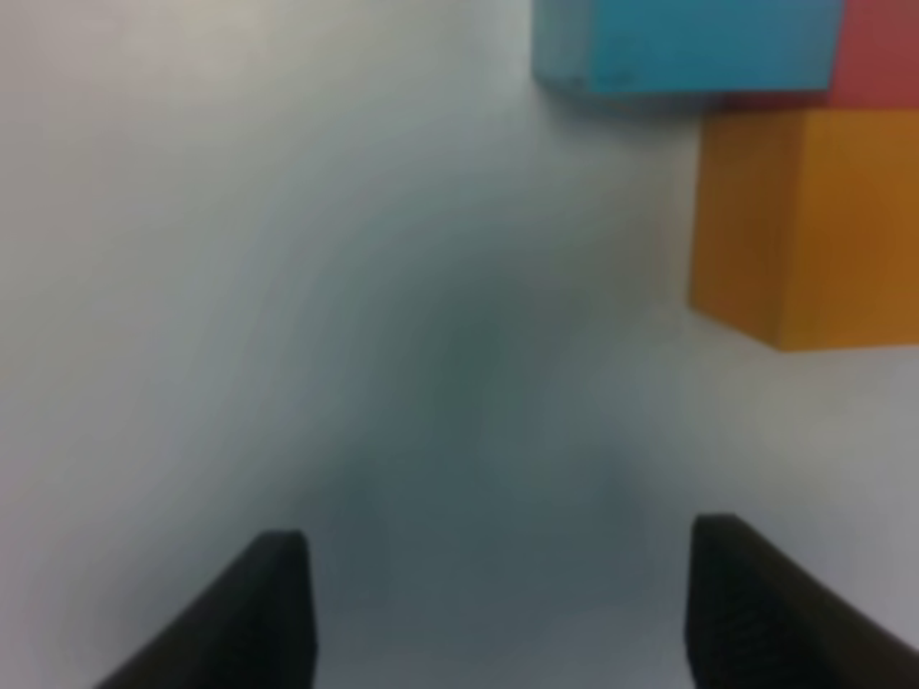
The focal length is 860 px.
between the red block located at 876,75 and the light blue cube located at 595,46, the one closer to the fingertips is the light blue cube.
Carrying the orange block located at 806,257 to the light blue cube located at 595,46 means a horizontal move to the left in the frame.
For the orange block located at 806,257 versus the light blue cube located at 595,46 in the camera frame, the vertical direction is down.
